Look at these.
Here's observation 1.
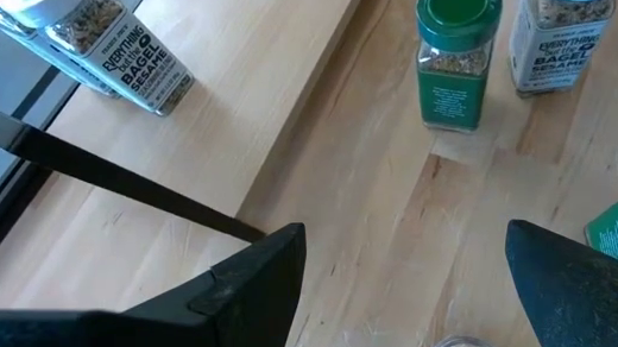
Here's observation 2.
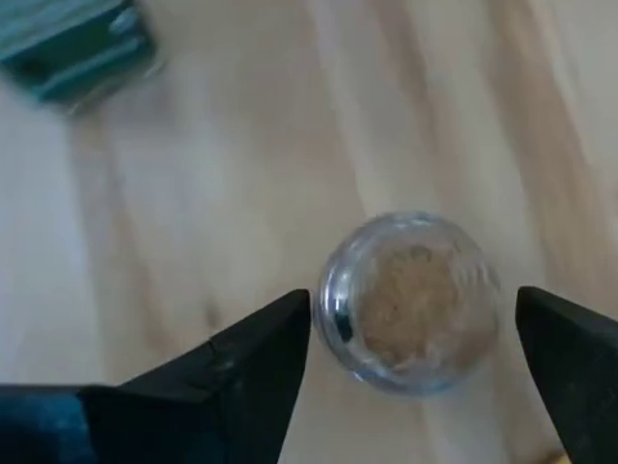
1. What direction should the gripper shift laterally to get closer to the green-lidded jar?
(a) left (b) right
(a)
